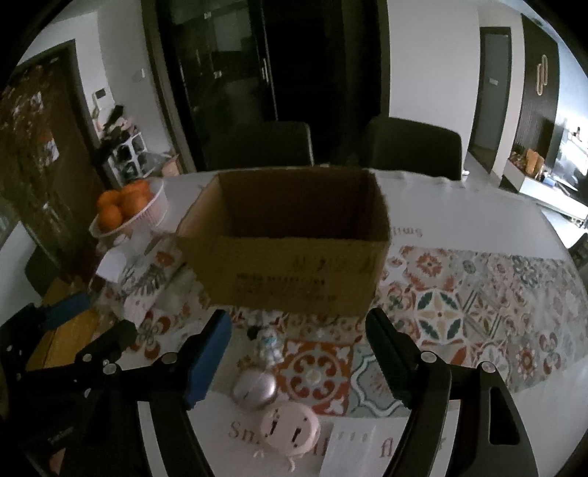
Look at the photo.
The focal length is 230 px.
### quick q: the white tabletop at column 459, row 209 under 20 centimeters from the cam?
no

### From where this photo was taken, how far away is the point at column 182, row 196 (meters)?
around 0.589 meters

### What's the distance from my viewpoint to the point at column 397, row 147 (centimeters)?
around 66.8 centimeters

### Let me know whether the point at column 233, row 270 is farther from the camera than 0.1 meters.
yes

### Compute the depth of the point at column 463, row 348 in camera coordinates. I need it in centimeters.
around 24.2 centimeters

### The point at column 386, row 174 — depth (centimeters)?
around 56.4 centimeters

